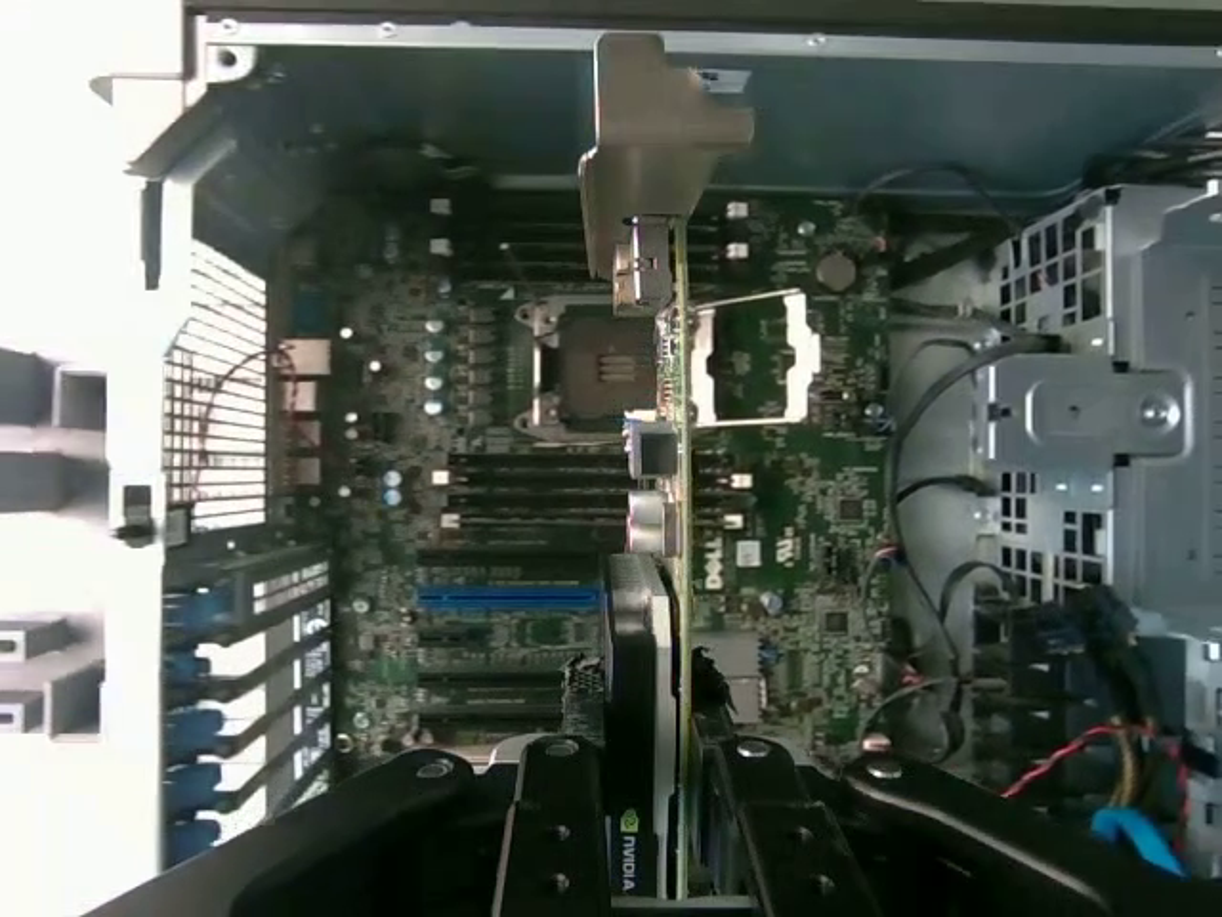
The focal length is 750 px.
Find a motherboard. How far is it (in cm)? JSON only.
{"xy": [468, 505], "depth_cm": 37.9}
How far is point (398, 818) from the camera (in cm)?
8.8
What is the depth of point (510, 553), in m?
0.383
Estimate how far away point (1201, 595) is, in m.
0.313
